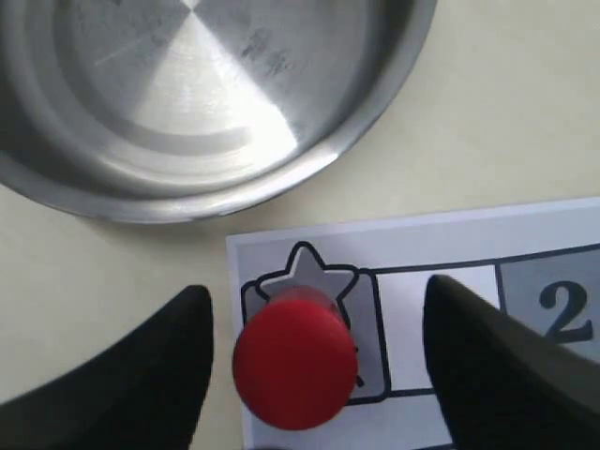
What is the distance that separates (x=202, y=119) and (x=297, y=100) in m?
0.04

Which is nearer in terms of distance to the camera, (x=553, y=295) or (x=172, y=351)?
(x=172, y=351)

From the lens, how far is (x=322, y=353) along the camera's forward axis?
124 mm

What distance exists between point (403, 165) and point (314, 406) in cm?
10.0

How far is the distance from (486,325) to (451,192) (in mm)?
102

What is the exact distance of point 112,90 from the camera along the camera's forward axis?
18.7 cm

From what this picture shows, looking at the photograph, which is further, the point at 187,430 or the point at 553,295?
the point at 553,295

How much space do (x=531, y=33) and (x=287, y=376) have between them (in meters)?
0.17

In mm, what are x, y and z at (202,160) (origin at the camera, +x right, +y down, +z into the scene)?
(-39, -18, 184)

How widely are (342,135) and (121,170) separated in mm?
93

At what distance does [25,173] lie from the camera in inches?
5.79

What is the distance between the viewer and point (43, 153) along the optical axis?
0.17 m

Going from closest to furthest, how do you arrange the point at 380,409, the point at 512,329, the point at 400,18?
the point at 512,329 → the point at 400,18 → the point at 380,409

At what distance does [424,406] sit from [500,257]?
0.06m

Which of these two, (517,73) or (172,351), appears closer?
(172,351)

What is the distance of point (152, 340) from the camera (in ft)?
0.29

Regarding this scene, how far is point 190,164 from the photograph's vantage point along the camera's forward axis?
0.602ft

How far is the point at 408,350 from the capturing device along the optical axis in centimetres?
17.8

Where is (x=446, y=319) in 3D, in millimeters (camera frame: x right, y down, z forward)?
(32, 25, 102)

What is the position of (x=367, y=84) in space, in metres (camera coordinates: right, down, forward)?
(0.024, -0.043, 0.163)

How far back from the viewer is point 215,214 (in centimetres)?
14.5

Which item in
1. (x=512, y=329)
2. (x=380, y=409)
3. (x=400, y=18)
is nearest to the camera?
(x=512, y=329)

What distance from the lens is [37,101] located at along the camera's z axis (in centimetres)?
18.3
